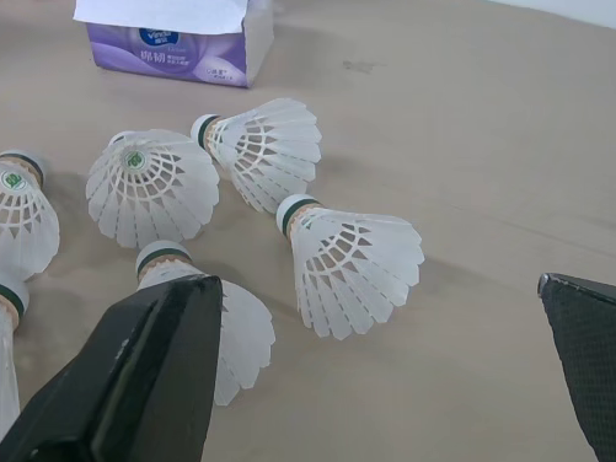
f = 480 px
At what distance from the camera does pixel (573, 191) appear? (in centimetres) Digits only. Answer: 30.5
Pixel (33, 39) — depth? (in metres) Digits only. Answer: 0.412
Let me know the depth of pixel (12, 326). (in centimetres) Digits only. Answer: 20.6
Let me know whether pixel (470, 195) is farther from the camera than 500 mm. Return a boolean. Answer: false
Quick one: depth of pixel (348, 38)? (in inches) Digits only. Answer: 17.9
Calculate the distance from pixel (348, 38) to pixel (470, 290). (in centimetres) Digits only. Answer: 30.5
